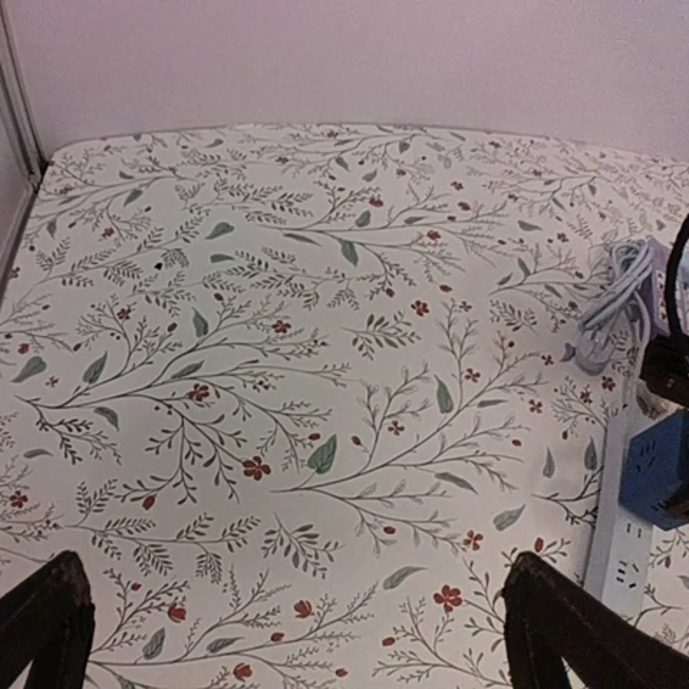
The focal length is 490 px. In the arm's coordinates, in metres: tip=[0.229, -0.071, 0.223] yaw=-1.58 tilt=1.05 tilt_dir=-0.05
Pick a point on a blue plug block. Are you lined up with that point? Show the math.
Blue plug block: at (678, 451)
Spot straight below the gripper: (274, 623)
Gap right in the picture ≈ 0.256 m
Gap up in the picture ≈ 0.071 m
Picture right, in the arm's axes = (cos(yaw), sin(yaw)) = (cos(-1.58), sin(-1.58)) = (-0.009, -1.000)
Picture up, in the arm's axes = (-sin(yaw), cos(yaw)) = (1.000, -0.009)
Move = gap right * picture right + gap up * picture up = 0.256 * (-0.009, -1.000) + 0.071 * (1.000, -0.009) = (0.069, -0.257) m
New position = tip + move = (0.229, -0.071) + (0.069, -0.257) = (0.298, -0.328) m
Distance to move = sqrt(0.069^2 + (-0.257)^2) = 0.266 m
Lined up (within 0.02 m)? 0.266 >= 0.02, so no
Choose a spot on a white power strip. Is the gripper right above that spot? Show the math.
White power strip: at (620, 549)
Spot straight below the gripper: (274, 623)
Gap right in the picture ≈ 0.248 m
Gap up in the picture ≈ 0.025 m
Picture right, in the arm's axes = (cos(yaw), sin(yaw)) = (cos(-1.58), sin(-1.58)) = (-0.009, -1.000)
Picture up, in the arm's axes = (-sin(yaw), cos(yaw)) = (1.000, -0.009)
Move = gap right * picture right + gap up * picture up = 0.248 * (-0.009, -1.000) + 0.025 * (1.000, -0.009) = (0.023, -0.248) m
New position = tip + move = (0.229, -0.071) + (0.023, -0.248) = (0.252, -0.319) m
Distance to move = sqrt(0.023^2 + (-0.248)^2) = 0.249 m
Lined up (within 0.02 m)? 0.249 >= 0.02, so no
